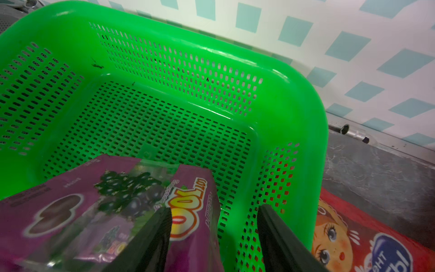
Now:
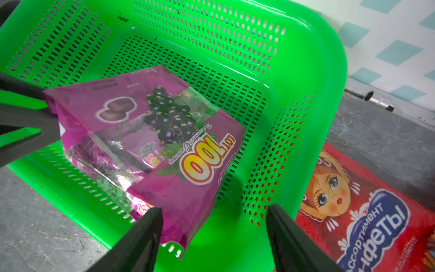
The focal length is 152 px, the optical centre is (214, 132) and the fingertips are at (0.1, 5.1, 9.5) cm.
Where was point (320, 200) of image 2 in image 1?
[322, 259]
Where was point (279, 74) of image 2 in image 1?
[261, 117]
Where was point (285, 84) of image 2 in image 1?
[268, 127]
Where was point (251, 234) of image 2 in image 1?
out of view
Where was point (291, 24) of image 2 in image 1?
[267, 75]
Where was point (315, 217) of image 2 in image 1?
out of view
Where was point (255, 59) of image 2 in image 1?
[236, 103]
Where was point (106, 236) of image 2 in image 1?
out of view
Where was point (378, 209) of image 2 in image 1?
[381, 259]
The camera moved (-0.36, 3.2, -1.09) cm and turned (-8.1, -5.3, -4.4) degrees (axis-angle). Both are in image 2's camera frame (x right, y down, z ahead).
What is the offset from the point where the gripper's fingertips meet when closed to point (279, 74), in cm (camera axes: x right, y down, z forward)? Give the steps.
Match in image 1: (261, 117)
Lens distortion: small, but non-square pixels can throw off triangulation
Estimated depth ~ 21.4 cm
Right of the camera ~ 9.1 cm
Down from the camera ~ -7.5 cm
Offset = (right, down, depth) - fingertips = (9.1, -7.5, 21.4) - (0.1, 5.1, 9.5) = (9.0, -12.6, 11.9) cm
Is that point where the fingertips would close? no
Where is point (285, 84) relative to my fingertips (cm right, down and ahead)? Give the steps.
Match in image 1: (268, 127)
Lens distortion: small, but non-square pixels can throw off triangulation
Estimated depth ~ 21.0 cm
Right of the camera ~ 9.9 cm
Down from the camera ~ -6.1 cm
Offset = (right, down, depth) - fingertips = (9.9, -6.1, 21.0) - (0.1, 5.1, 9.5) = (9.8, -11.2, 11.5) cm
Is that point where the fingertips would close? no
